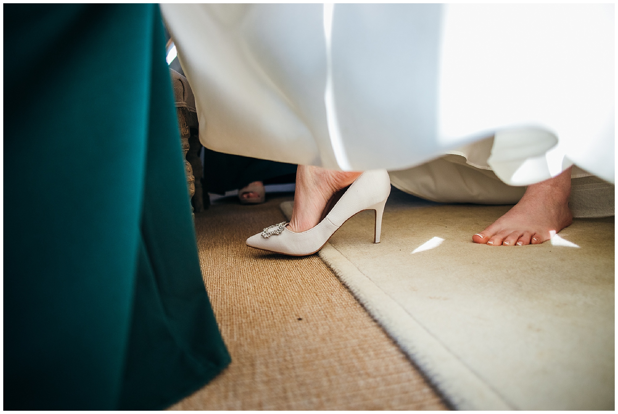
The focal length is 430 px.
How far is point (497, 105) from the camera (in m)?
0.336
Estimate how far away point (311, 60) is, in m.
0.358
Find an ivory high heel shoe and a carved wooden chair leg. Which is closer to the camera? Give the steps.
Ivory high heel shoe: pixel (335, 217), depth ≈ 60.6 cm
Carved wooden chair leg: pixel (196, 170), depth ≈ 110.3 cm
Compare the depths: 60.6 < 110.3
Closer to the camera: ivory high heel shoe
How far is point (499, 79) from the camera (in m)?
0.335
